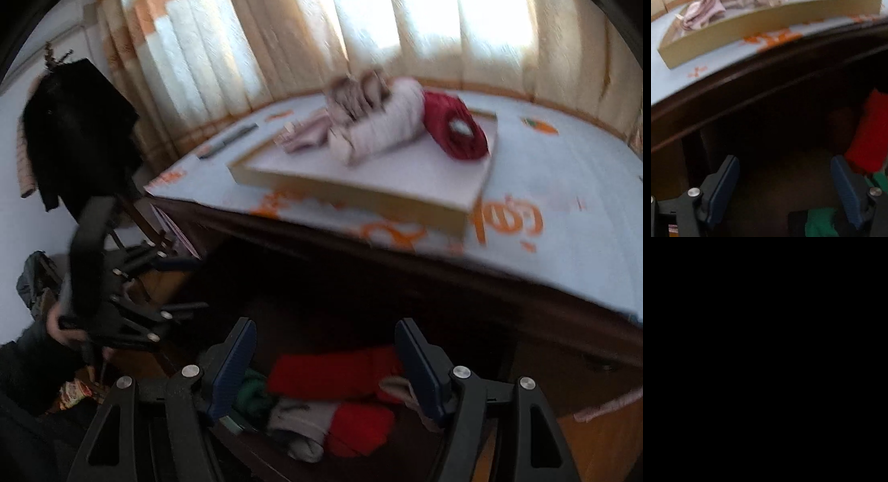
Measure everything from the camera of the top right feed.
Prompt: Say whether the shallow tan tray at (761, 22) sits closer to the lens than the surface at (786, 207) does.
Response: yep

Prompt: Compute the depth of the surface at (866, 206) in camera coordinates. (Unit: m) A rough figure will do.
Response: around 0.07 meters

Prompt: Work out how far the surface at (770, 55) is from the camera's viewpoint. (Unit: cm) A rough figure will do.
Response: around 15 centimeters

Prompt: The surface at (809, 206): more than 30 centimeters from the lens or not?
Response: nope

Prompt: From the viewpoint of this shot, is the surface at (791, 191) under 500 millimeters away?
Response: yep

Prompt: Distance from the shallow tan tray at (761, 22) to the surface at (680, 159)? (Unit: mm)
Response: around 180 millimeters

